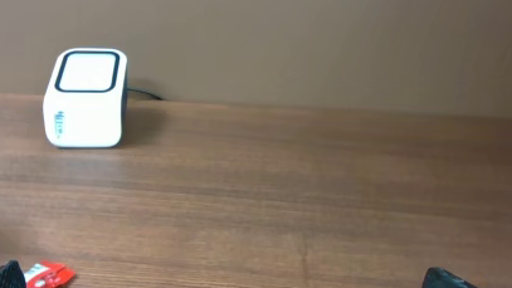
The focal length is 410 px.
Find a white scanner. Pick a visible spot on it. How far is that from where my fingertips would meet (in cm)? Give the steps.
Where the fingertips would meet: pixel (221, 287), depth: about 9.5 cm
White scanner: pixel (84, 94), depth: about 47.6 cm
Forward = object depth - fingertip depth = 47.6 - 9.5 = 38.1 cm
Right of the fingertips: about -16.0 cm
Down from the fingertips: about -8.4 cm
Distance = sqrt(forward^2 + right^2 + down^2) = sqrt(38.1^2 + (-16.0)^2 + (-8.4)^2) = 42.2 cm
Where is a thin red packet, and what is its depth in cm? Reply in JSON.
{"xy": [48, 274], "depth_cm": 30.6}
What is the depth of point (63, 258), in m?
0.33
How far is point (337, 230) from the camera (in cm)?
37.9
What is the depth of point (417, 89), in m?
0.61
